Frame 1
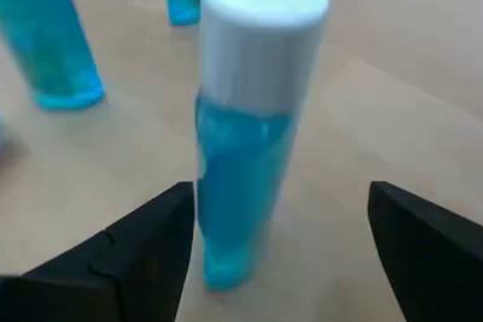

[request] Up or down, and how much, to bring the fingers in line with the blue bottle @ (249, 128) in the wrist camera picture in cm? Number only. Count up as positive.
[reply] +2.8
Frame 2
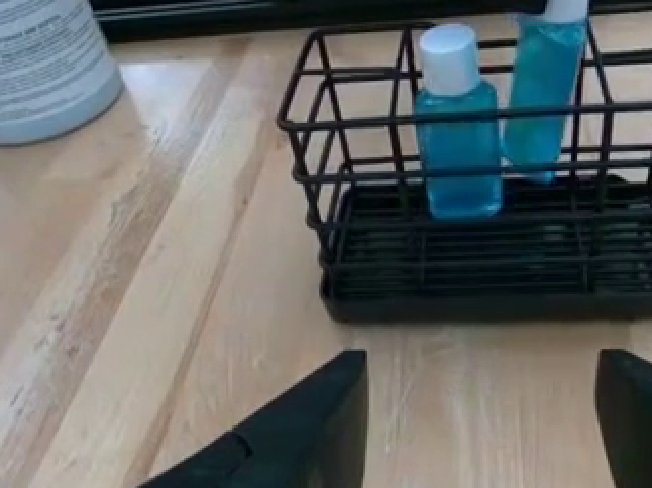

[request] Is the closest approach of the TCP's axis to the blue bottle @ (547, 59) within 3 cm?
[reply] no
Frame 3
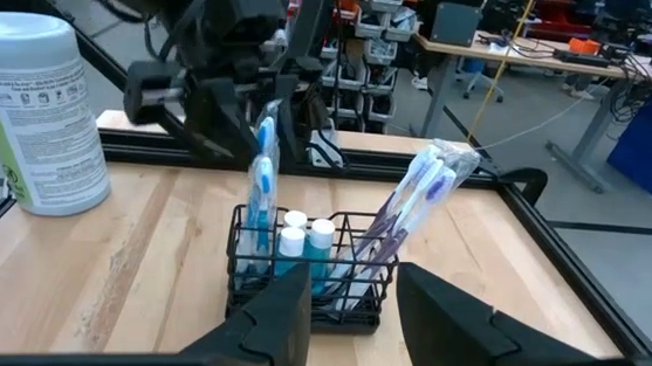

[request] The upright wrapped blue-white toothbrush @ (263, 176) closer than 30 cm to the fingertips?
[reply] yes
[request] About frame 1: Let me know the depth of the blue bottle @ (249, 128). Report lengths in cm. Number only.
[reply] 7.9
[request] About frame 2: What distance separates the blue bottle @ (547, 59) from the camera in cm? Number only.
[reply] 22.9
